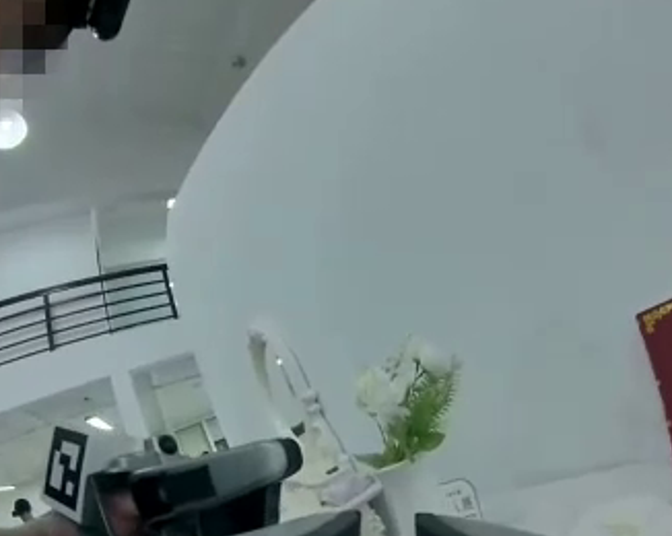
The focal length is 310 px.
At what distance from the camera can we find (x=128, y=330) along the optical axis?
3.36m

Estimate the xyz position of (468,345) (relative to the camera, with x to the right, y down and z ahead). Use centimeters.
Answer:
(29.4, 16.2, 63.0)

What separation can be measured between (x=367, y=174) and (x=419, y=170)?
0.586 feet

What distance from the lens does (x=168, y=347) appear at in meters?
3.40

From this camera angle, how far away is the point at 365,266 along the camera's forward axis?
90.0 cm

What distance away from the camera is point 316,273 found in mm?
1106

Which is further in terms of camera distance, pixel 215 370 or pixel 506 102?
pixel 215 370

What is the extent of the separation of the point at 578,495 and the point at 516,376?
26.4 cm

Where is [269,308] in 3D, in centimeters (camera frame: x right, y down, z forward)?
(-31.4, 17.9, 145.5)

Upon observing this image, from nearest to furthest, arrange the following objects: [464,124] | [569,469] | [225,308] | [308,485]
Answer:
[569,469] < [464,124] < [308,485] < [225,308]

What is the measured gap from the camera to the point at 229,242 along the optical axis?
1.80 meters

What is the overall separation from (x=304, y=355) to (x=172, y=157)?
4.59 metres

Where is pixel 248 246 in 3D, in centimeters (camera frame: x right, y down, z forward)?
(-43.4, -11.5, 158.6)

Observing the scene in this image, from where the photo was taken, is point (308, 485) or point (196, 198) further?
point (196, 198)

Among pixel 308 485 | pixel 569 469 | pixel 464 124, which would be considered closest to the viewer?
pixel 569 469

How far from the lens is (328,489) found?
942 mm

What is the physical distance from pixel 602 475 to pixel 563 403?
16.0 centimetres

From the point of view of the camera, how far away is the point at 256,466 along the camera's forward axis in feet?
0.52

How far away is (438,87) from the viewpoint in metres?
0.68

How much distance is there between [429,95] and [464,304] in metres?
0.49

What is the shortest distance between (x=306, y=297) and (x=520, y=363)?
0.81 metres

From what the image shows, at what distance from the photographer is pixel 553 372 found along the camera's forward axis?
473 mm

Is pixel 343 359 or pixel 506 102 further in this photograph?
pixel 343 359
